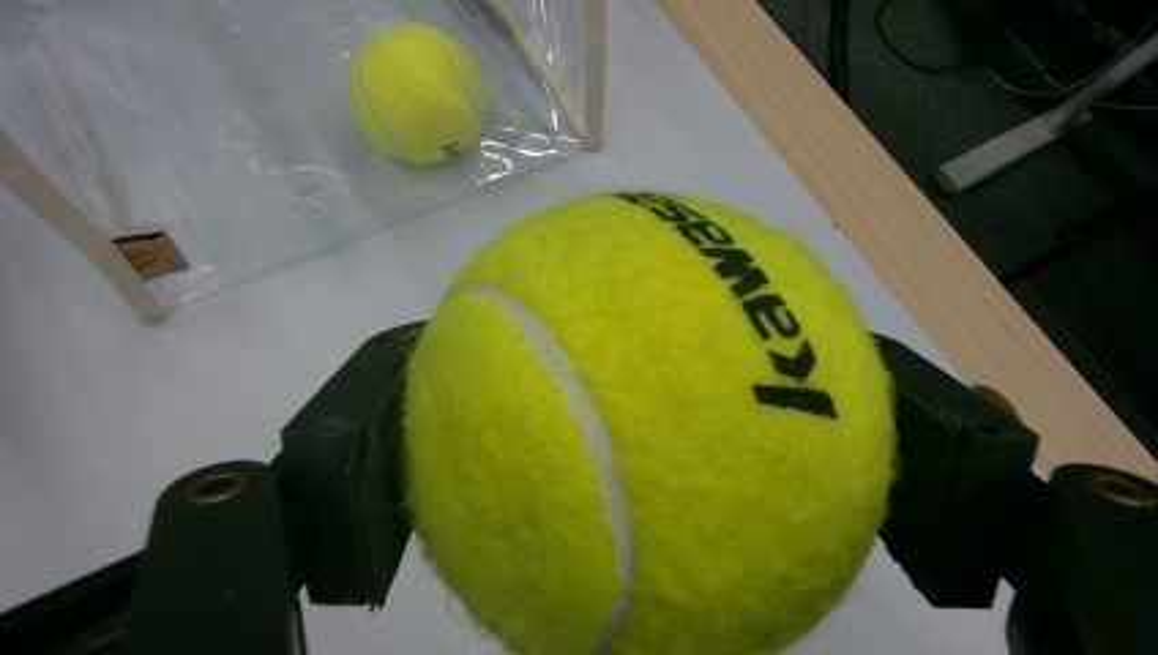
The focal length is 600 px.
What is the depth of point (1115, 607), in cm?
5.0
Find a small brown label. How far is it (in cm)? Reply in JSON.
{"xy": [151, 252], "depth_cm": 23.5}
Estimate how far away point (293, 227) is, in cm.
29.9
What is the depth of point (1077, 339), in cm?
113.4
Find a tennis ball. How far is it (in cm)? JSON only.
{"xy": [648, 405], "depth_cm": 5.8}
